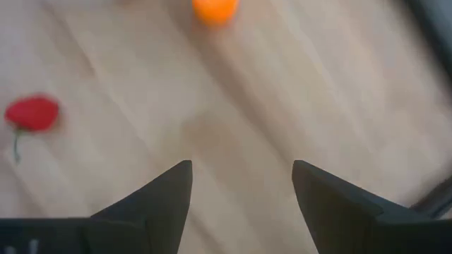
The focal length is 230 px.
> If the picture were mirrored vertically, on which side of the orange fruit located at (214, 10) would the red toy strawberry located at (32, 112) show up, right or left? Answer in JSON.
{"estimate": "left"}
> In a NumPy image array indexed as img[row, col] with row 0 at the top, is the row index of the orange fruit located at (214, 10) larger than that of the red toy strawberry located at (32, 112)? Answer in JSON.
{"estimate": "no"}
> If the camera panned left, would the red toy strawberry located at (32, 112)'s distance from the centre of the view grow? Answer in JSON.
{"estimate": "no"}
